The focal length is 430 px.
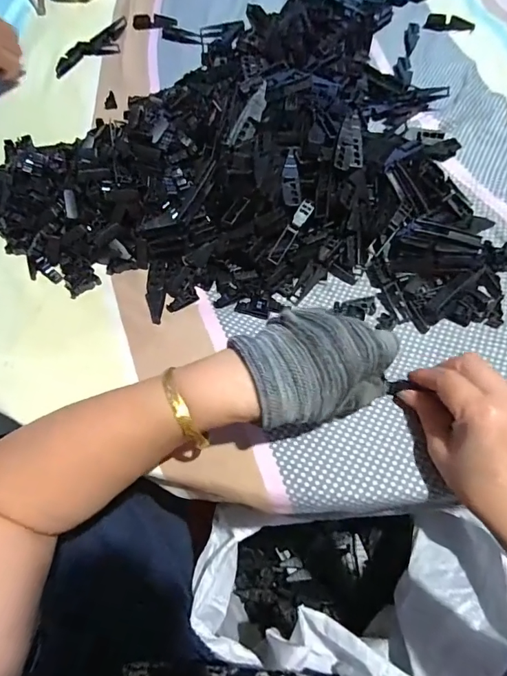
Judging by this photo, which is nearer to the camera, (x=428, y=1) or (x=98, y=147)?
(x=98, y=147)

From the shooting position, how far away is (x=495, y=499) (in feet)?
0.876

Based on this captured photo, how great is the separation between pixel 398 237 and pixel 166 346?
0.755 feet

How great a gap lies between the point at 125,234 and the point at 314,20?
0.386 meters

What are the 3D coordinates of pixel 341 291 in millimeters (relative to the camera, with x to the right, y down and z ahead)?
(80, -43, 397)

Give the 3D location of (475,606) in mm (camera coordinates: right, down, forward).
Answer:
(232, 281, 465)

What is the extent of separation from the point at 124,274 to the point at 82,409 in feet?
0.519

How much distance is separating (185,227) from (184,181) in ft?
0.178

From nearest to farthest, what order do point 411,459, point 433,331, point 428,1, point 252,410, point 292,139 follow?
point 252,410
point 411,459
point 433,331
point 292,139
point 428,1

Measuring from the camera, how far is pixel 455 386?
0.287 m

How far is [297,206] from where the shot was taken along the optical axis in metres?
0.381

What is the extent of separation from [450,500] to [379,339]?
0.429 feet

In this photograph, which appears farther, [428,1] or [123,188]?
[428,1]

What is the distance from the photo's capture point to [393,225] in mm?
397

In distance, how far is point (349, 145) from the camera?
0.410 metres

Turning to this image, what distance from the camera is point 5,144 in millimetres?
507

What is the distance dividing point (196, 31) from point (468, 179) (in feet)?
1.549

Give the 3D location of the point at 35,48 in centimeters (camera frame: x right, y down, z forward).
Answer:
(-32.4, -43.1, 62.3)

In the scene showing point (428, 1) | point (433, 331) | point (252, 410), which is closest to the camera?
point (252, 410)

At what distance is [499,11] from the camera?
0.638 m

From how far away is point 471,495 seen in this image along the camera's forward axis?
0.275 meters

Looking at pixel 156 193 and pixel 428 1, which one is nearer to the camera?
pixel 156 193

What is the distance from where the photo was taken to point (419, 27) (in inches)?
24.07
